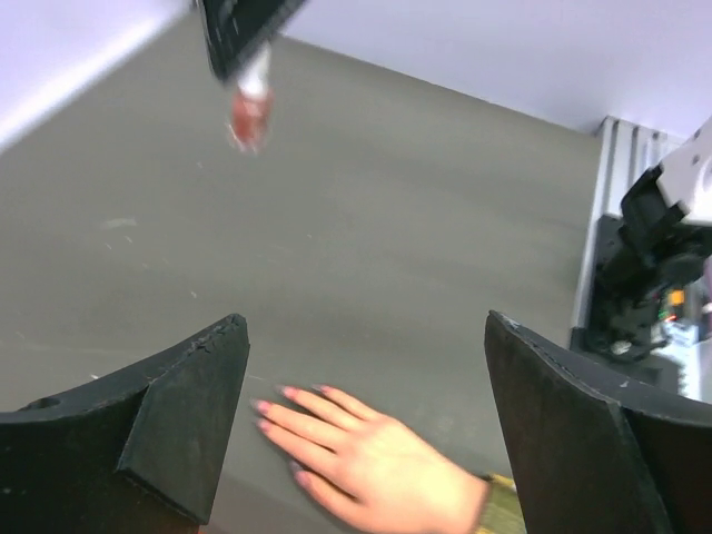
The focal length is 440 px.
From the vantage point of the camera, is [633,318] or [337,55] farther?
[337,55]

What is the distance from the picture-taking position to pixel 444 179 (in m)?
0.568

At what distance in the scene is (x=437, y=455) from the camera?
13.67 inches

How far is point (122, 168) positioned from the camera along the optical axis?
1.743 ft

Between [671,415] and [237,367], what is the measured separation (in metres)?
0.113

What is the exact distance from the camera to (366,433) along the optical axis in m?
0.355

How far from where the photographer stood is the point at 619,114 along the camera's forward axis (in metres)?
0.657

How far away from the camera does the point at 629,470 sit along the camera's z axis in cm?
6.6

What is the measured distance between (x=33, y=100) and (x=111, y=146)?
14.2 cm

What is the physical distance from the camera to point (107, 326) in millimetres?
418

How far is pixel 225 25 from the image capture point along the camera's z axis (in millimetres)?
230

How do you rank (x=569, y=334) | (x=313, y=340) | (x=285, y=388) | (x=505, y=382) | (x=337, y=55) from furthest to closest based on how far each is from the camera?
(x=337, y=55) → (x=569, y=334) → (x=313, y=340) → (x=285, y=388) → (x=505, y=382)

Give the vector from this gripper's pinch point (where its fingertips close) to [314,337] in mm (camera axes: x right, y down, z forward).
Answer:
(-48, 50, 281)

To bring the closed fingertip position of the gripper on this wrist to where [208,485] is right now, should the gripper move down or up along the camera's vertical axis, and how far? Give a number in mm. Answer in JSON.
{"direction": "down", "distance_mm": 39}

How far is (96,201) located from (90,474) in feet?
1.704

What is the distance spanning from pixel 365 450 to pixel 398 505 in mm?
47

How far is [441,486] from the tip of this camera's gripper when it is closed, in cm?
23.6

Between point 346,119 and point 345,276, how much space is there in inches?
10.35

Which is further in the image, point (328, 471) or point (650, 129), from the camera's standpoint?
point (650, 129)

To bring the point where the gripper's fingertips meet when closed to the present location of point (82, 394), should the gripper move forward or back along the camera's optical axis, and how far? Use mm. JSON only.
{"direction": "back", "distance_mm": 69}

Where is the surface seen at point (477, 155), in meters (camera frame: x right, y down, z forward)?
(0.161, -0.156, 0.600)

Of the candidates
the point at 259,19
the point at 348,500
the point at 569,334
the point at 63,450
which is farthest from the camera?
the point at 569,334

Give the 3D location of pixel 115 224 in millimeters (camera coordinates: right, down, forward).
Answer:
(-277, -49, 485)

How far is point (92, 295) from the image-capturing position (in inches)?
17.12

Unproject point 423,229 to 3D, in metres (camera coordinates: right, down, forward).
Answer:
(0.073, -0.045, 0.519)

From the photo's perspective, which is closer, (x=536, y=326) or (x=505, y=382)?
(x=505, y=382)

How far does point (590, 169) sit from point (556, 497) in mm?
612
